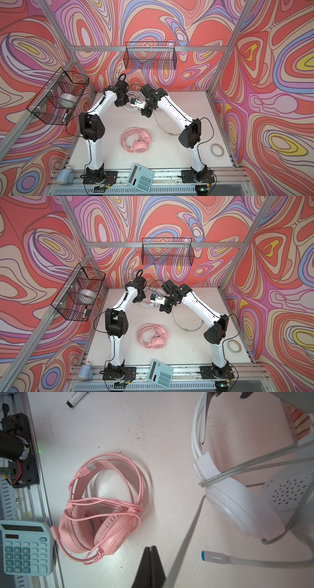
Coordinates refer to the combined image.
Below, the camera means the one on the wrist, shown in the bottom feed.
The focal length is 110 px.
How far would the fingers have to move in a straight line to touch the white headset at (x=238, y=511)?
roughly 11.1 centimeters
